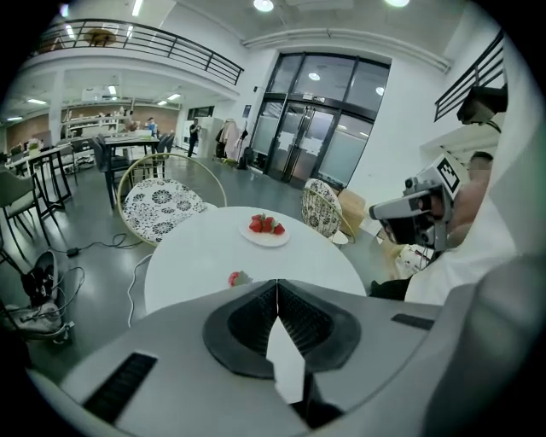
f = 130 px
The range from the camera to pixel (x=246, y=125) is 11.9 ft.
The range from the camera to pixel (x=227, y=194) is 7.6 ft.
The range from the camera to pixel (x=299, y=149) is 11.4 ft.
The range from the camera to pixel (x=187, y=201) is 2.1 ft.
The range from the camera to pixel (x=293, y=176) is 12.5 ft.
